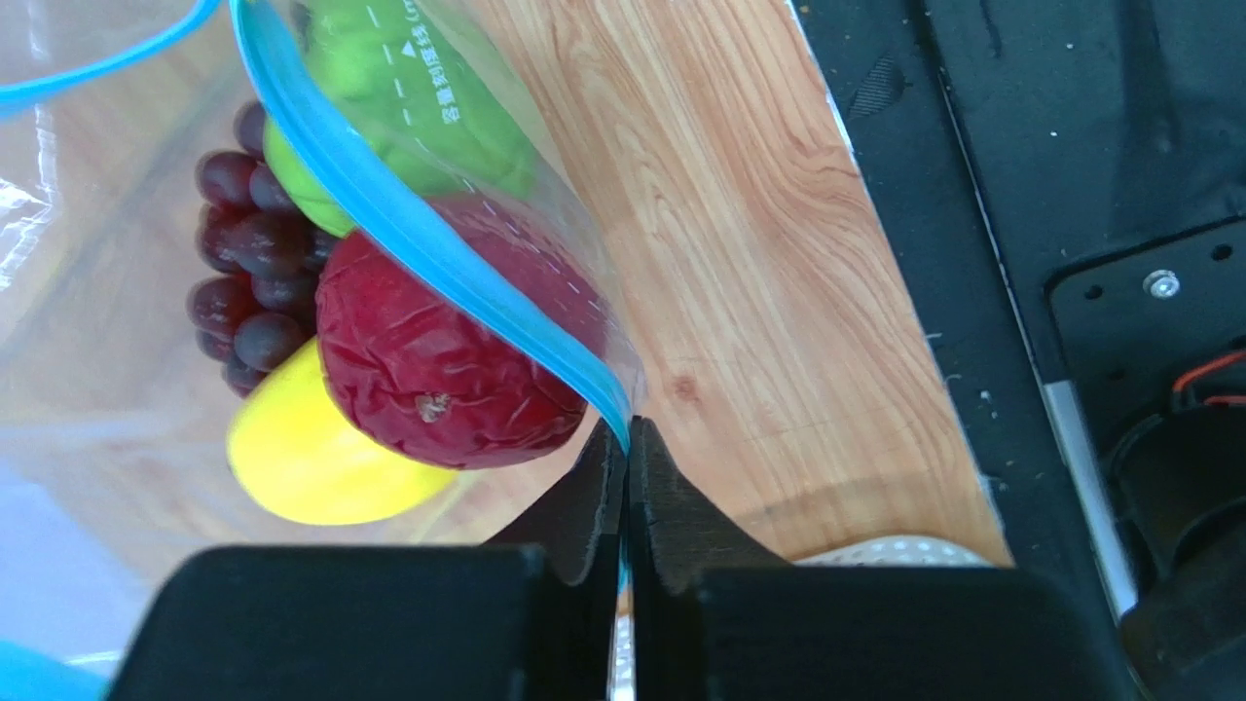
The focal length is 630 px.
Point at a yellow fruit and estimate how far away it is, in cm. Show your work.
Position in the image: (322, 475)
Edges: (255, 391), (386, 517)
Span in the image = √((386 - 255)² + (517 - 391)²) = 182 px
Real span ≈ 5.4 cm
Distance = focal length · real span / span in the image = 630 · 5.4 / 182 = 18.7 cm
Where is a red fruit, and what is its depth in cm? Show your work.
Position in the image: (227, 166)
Edges: (223, 207), (228, 151)
Span in the image = √((228 - 223)² + (207 - 151)²) = 56 px
Real span ≈ 1.8 cm
Distance = focal length · real span / span in the image = 630 · 1.8 / 56 = 20.2 cm
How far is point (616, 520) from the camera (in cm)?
9.2
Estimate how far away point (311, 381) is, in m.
0.179
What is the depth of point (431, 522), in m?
0.436
